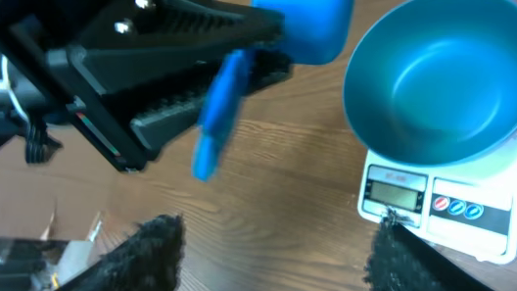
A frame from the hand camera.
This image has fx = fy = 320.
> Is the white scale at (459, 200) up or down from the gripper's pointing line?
down
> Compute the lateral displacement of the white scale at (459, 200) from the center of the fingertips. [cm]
right 17.0 centimeters
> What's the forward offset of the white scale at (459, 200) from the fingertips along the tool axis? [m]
~0.173 meters
